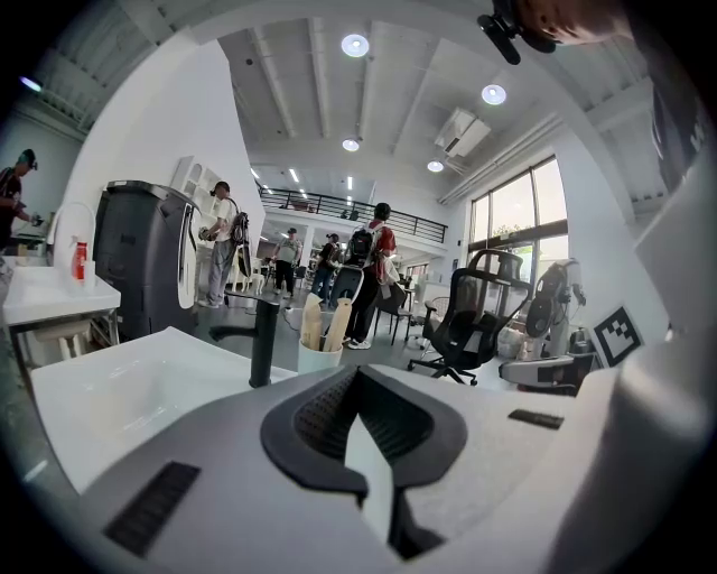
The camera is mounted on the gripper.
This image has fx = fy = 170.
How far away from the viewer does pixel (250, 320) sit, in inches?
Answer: 71.5 in.
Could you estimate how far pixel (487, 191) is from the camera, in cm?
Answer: 445.6 cm.
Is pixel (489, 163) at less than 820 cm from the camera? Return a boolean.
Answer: True
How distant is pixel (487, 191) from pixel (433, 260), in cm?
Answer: 343.2 cm.
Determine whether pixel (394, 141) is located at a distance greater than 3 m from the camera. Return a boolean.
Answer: True
